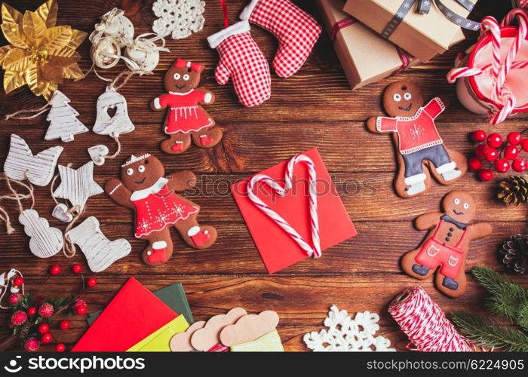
<question>I need the width of the red paper envelope at pixel (294, 214). Answer in a sentence.</question>
<answer>I'd put it at 116mm.</answer>
<question>how long the striped candy cane at pixel (283, 192) in real life
Answer in a sentence.</question>
<answer>I'd say 115mm.</answer>
<question>What is the true length of the gingerbread man cookie at pixel (416, 140), not its size in pixels? Tell me briefly.</question>
<answer>137mm.</answer>
<question>What is the distance between the camera and the striped candy cane at pixel (283, 192)? Answer in a sentence.</question>
<answer>I'd say 706mm.</answer>
<question>From where this photo was taken, how far away is the gingerbread man cookie at pixel (416, 140)? Tell me briefly.</question>
<answer>Somewhere near 709mm.</answer>
<question>how far between the white crocheted snowflake at pixel (348, 333) and the gingerbread man cookie at pixel (416, 140)
Tell me briefly.</question>
<answer>Best guess: 248mm.</answer>
